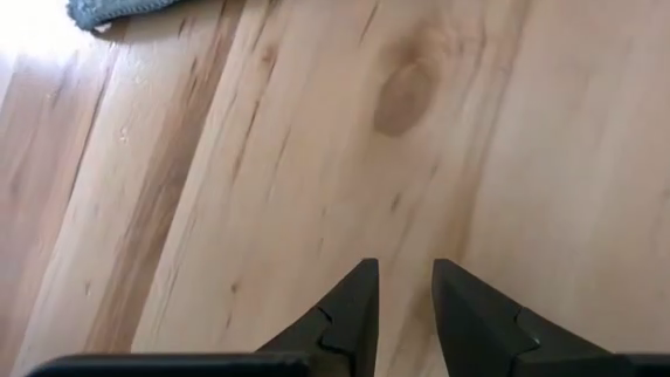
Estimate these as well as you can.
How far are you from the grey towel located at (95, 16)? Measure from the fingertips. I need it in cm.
15.0
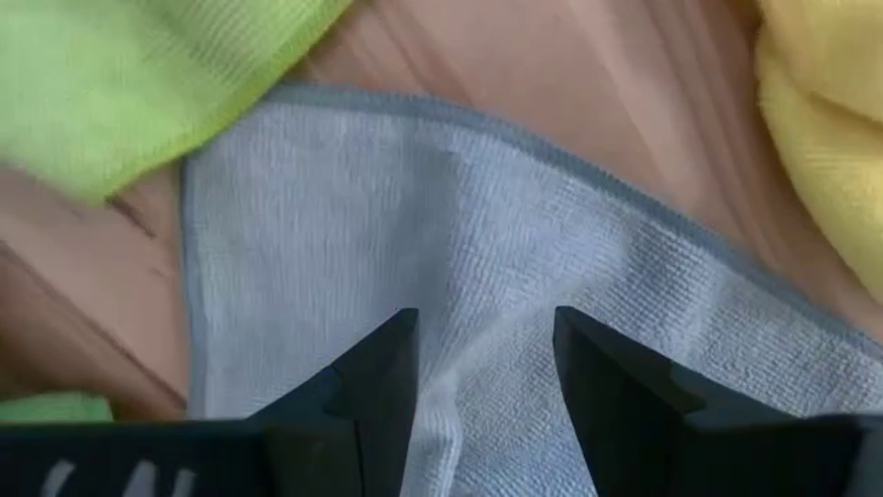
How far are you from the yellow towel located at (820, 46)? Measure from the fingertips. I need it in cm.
10.8
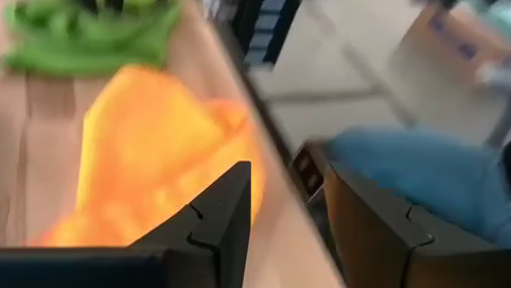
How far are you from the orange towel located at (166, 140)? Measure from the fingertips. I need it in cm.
17.9
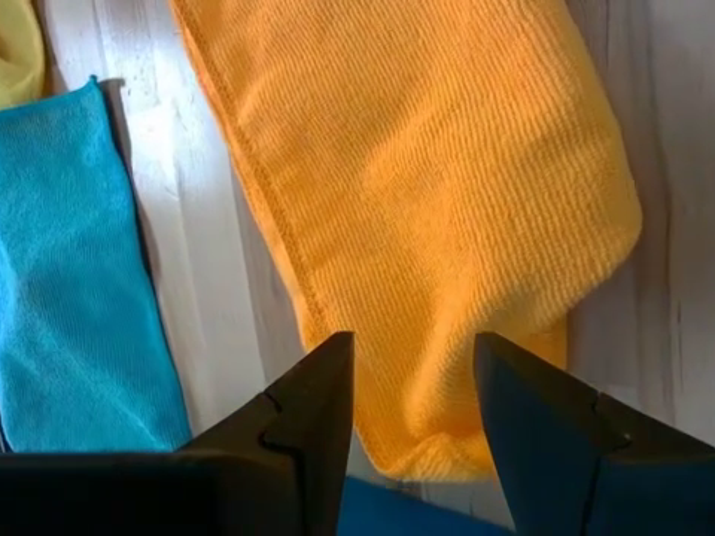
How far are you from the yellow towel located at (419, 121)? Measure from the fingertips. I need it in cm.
8.3
